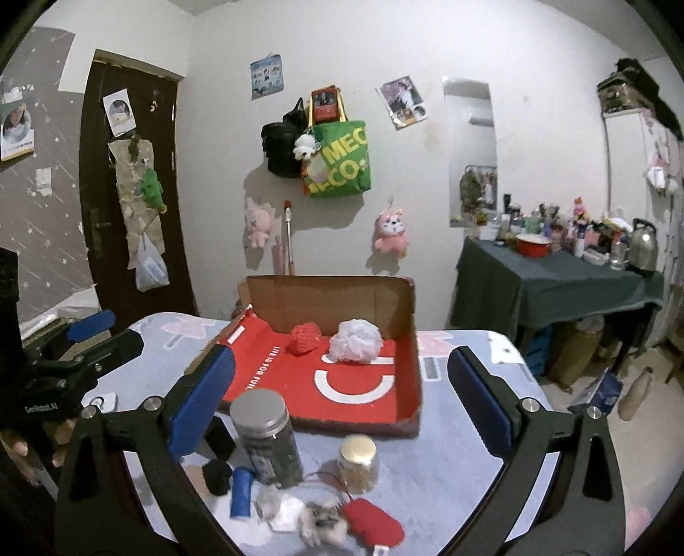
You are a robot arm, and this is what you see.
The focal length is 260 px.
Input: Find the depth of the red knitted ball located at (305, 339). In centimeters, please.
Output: 48.0 centimeters, roughly.
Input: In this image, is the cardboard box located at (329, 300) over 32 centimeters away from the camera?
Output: Yes.
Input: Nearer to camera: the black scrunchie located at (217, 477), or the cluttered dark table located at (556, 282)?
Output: I'd say the black scrunchie.
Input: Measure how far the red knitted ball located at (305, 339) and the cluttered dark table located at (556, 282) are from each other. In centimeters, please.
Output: I'd say 86.4 centimeters.
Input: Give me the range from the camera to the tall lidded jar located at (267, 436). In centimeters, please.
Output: The depth is 20.0 centimeters.
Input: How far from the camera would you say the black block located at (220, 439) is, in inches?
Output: The black block located at (220, 439) sits about 10.2 inches away.
